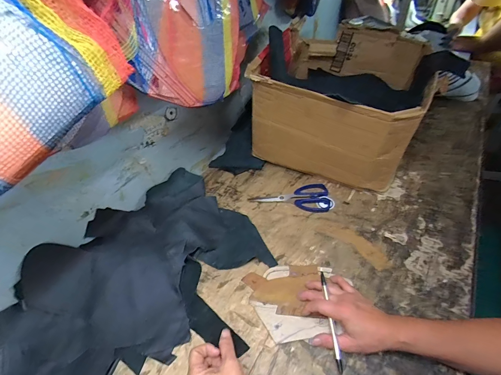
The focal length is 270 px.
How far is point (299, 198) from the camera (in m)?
0.645
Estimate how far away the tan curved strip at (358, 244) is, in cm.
54.5
